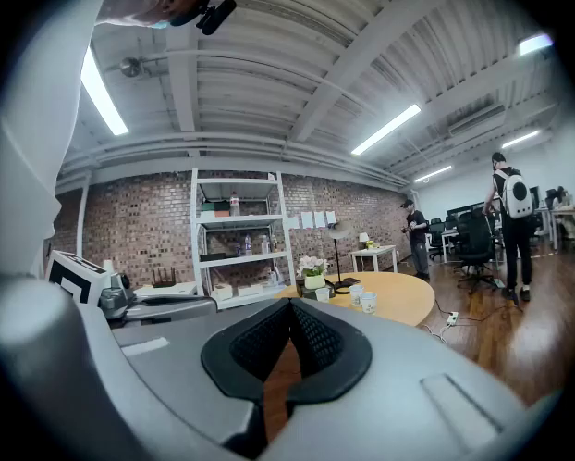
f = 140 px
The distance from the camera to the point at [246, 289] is 4.5 feet.
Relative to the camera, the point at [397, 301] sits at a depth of 1.7 feet.
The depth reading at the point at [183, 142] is 4.6 feet.
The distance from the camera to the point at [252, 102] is 4.7 feet.
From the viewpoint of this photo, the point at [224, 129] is 5.9 feet away.
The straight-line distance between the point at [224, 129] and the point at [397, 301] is 9.1 feet.
